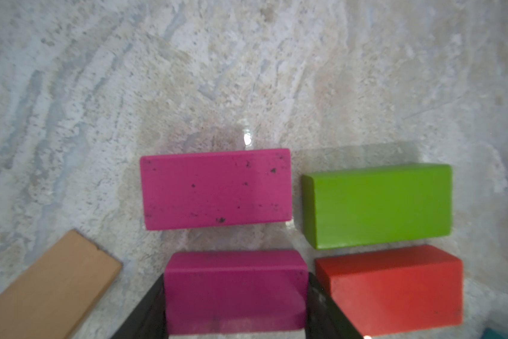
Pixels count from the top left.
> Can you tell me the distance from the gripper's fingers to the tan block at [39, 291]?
Around 3.2 in
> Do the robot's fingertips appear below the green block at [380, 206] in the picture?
Yes
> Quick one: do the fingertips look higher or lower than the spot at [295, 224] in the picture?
Lower
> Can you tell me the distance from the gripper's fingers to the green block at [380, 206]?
Around 2.8 in
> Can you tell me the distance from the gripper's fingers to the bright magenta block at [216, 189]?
Around 1.8 in
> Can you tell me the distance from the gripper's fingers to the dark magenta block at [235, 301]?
Around 0.5 in
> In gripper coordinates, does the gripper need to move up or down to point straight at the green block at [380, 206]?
Up
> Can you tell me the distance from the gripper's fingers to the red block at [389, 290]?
Around 2.7 in
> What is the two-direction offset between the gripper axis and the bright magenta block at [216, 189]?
Left: 0.3 in and up: 1.7 in
